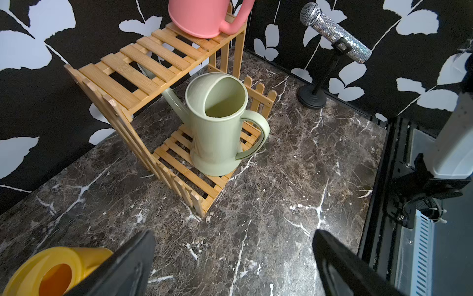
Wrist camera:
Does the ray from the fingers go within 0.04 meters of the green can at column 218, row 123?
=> Yep.
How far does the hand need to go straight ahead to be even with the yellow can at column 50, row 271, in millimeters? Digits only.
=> 76
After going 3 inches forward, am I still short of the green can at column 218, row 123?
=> Yep.
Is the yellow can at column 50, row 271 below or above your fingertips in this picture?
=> Below.
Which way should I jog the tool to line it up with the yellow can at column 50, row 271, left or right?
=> left
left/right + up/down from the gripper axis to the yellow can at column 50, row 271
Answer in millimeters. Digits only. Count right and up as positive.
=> (-270, -183)
